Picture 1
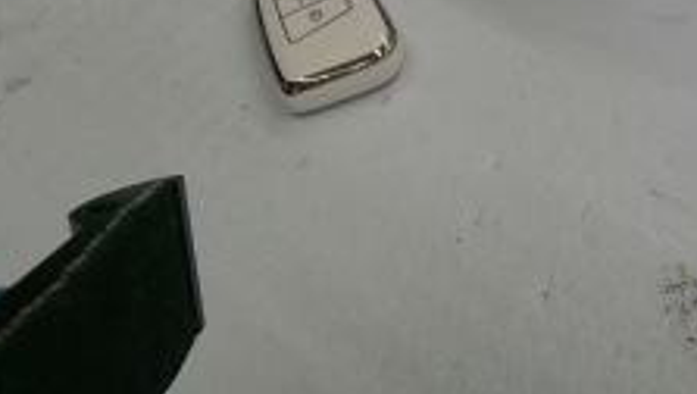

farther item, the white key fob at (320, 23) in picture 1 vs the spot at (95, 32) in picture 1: The spot at (95, 32) in picture 1.
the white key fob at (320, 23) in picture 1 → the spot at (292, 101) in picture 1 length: 28 mm.
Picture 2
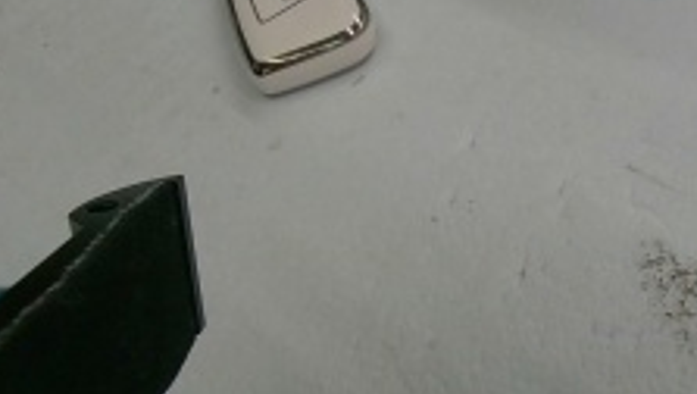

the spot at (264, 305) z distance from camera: 169 mm.
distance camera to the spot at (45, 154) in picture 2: 211 mm.
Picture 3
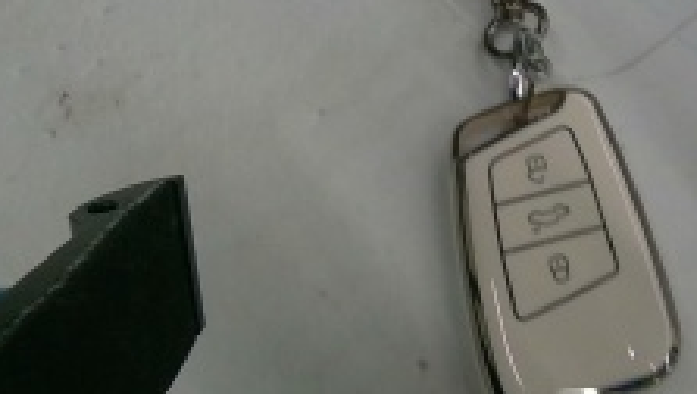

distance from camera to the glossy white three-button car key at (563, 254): 131 mm.
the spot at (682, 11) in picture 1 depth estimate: 209 mm.
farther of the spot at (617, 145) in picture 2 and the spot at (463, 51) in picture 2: The spot at (463, 51) in picture 2.
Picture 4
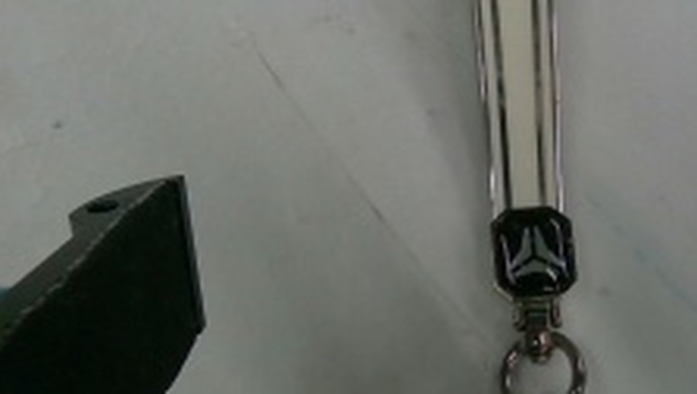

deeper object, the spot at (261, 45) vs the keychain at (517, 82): The spot at (261, 45).
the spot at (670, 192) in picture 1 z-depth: 172 mm.
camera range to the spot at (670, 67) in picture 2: 187 mm.
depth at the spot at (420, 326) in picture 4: 138 mm.
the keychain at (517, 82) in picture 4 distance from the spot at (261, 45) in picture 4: 62 mm.
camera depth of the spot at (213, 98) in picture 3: 173 mm.
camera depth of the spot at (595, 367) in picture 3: 124 mm.
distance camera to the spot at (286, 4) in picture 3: 179 mm.
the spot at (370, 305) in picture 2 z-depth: 164 mm.
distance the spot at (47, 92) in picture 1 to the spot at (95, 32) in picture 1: 29 mm.
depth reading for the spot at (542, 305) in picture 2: 155 mm.
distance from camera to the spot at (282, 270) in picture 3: 155 mm.
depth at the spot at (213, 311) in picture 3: 154 mm.
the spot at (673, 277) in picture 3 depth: 141 mm.
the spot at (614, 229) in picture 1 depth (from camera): 168 mm.
